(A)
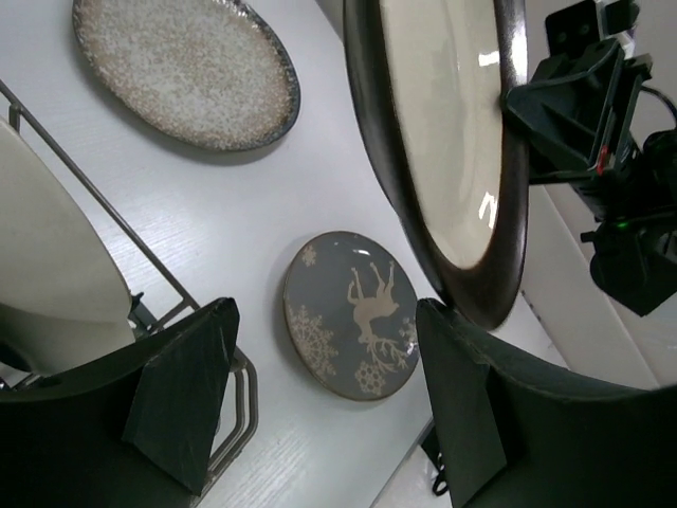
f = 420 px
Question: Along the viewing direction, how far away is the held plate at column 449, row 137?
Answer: approximately 20.2 centimetres

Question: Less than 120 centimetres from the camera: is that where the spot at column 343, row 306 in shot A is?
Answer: yes

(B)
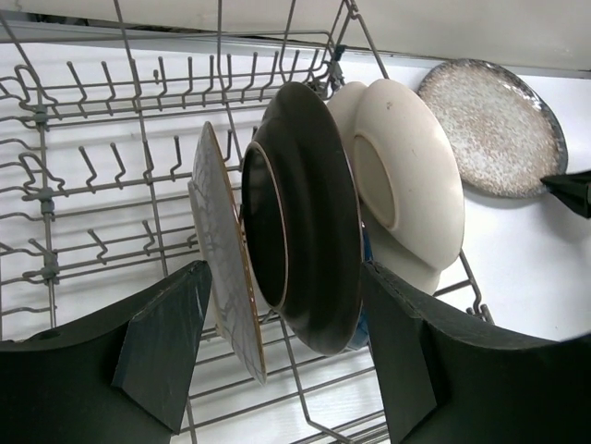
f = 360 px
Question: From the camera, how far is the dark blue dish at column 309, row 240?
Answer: approximately 22.5 centimetres

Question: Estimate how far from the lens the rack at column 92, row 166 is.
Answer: approximately 41.9 centimetres

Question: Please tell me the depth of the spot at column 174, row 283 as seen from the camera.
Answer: approximately 11.3 centimetres

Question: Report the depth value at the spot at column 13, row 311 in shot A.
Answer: approximately 18.6 centimetres

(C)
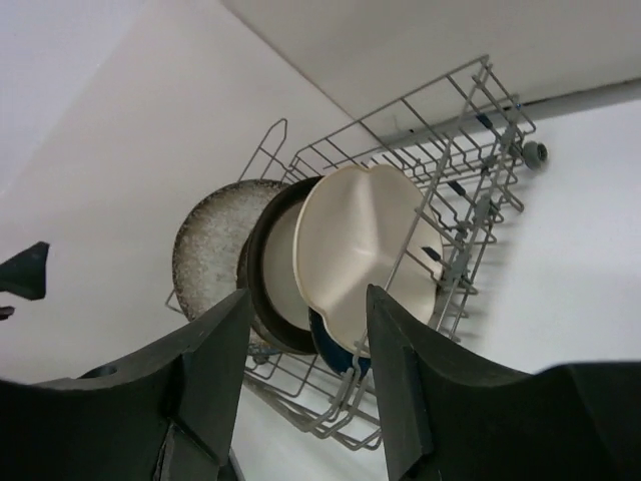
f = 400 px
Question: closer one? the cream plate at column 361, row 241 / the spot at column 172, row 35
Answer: the cream plate at column 361, row 241

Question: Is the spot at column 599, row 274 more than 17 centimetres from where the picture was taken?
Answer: yes

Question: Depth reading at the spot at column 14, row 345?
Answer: approximately 72.4 centimetres

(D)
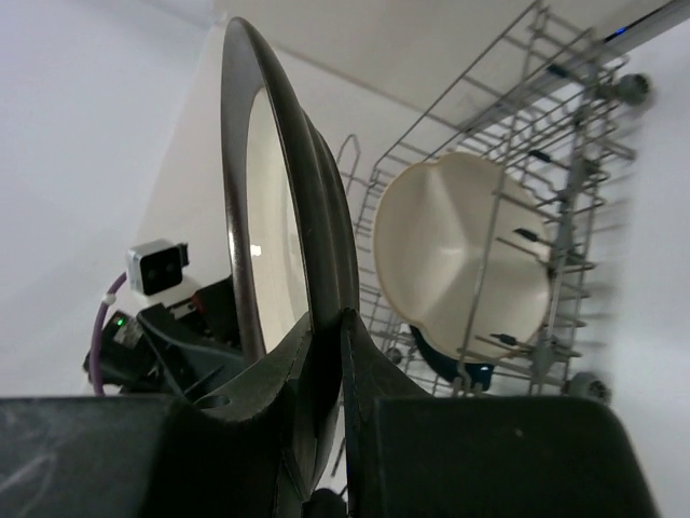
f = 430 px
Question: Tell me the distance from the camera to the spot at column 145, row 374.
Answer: approximately 40.7 centimetres

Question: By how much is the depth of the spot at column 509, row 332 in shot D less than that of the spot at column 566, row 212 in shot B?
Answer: 15.4 centimetres

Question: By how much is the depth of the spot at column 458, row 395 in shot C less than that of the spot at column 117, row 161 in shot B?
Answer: 37.3 centimetres

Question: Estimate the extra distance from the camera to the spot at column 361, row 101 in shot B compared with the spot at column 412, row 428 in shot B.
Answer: approximately 20.3 centimetres

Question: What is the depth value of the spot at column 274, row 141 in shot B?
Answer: approximately 25.2 centimetres

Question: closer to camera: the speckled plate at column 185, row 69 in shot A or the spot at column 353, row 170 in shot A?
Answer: the speckled plate at column 185, row 69 in shot A

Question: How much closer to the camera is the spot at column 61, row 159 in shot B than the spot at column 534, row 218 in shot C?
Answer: 6.8 centimetres

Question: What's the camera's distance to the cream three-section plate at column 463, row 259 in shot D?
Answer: approximately 40.8 centimetres

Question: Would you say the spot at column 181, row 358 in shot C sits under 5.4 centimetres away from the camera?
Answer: no

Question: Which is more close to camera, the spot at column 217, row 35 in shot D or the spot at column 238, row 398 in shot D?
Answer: the spot at column 238, row 398 in shot D

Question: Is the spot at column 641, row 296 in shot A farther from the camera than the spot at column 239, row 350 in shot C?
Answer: yes

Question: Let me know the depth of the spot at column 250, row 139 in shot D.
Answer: approximately 25.5 centimetres

